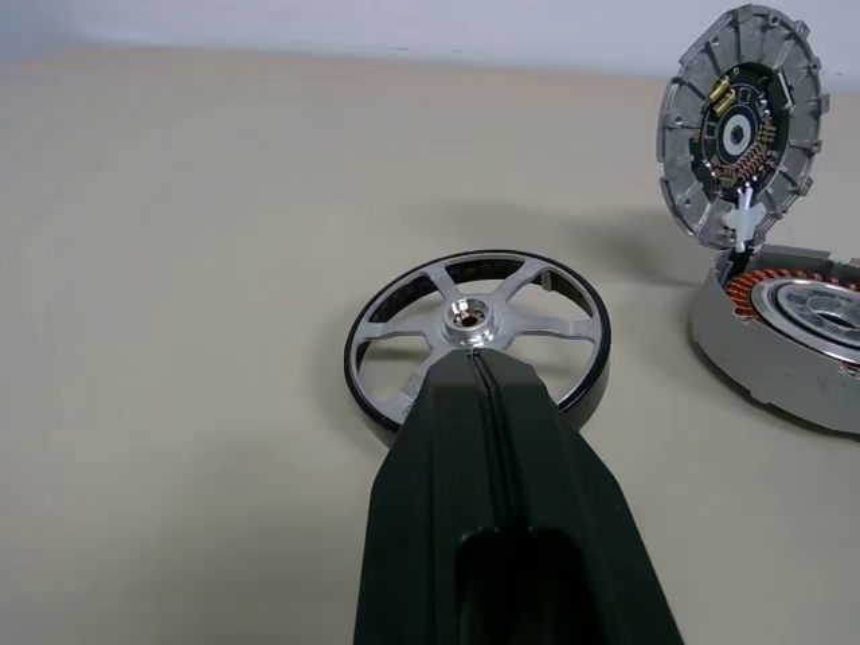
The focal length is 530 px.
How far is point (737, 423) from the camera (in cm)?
17.2
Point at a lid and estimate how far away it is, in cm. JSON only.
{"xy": [745, 104], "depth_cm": 21.0}
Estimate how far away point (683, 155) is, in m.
0.199
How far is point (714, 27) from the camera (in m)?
0.192
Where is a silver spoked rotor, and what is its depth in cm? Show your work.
Location: (470, 321)
Edge pixels: (345, 351), (608, 319)
Size in pixels = √((608 − 345)² + (351 − 319)²) = 265 px
Physical size ≈ 8.3 cm
Depth = focal length × physical size ÷ size in pixels = 530 × 8.3 ÷ 265 = 16.6 cm
